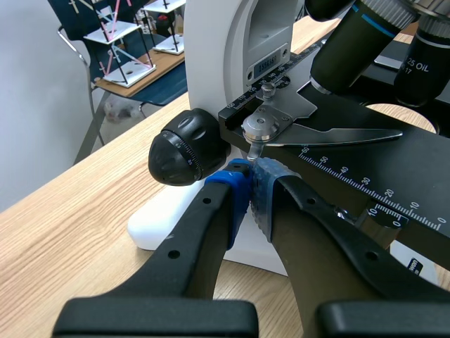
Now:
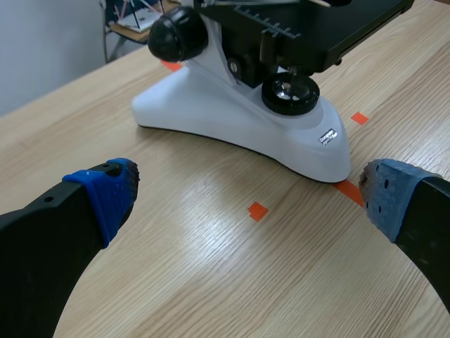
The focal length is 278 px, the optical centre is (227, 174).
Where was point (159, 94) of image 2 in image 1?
[164, 211]
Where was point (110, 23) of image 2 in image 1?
[96, 79]
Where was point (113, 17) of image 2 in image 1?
[99, 73]
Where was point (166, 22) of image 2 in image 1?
[172, 139]
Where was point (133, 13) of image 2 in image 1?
[119, 68]
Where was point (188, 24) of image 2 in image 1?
[205, 139]
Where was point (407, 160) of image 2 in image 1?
out of view
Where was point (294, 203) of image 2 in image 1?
out of view
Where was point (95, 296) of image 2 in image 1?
out of view
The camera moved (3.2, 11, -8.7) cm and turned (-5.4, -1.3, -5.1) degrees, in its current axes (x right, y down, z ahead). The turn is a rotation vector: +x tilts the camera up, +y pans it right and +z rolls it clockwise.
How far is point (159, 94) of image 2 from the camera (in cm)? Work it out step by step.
Match in image 1: (164, 211)
Lens distortion: small
Corrected for the turn = (164, 211) rotated by (5.4, 1.3, 5.1) degrees = (169, 179)
Disparity in y = 179 − 94 = 85 px
Pixels from centre = 179 − 174 = 5 px
Depth = (focal length × move down − pixels from centre × move ahead) / disparity = (278 × 11 − 5 × (-8.7)) / 85 = (3058 − (-43.5)) / 85 = 3101.5 / 85 = 36.5 cm
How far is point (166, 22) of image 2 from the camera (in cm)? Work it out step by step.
Match in image 1: (172, 139)
Lens distortion: small
Corrected for the turn = (172, 139) rotated by (5.4, 1.3, 5.1) degrees = (182, 108)
Disparity in y = 108 − 22 = 86 px
Pixels from centre = 108 − 174 = -66 px
Depth = (focal length × move down − pixels from centre × move ahead) / disparity = (278 × 11 − (-66) × (-8.7)) / 86 = (3058 − 574.2) / 86 = 2483.8 / 86 = 28.9 cm
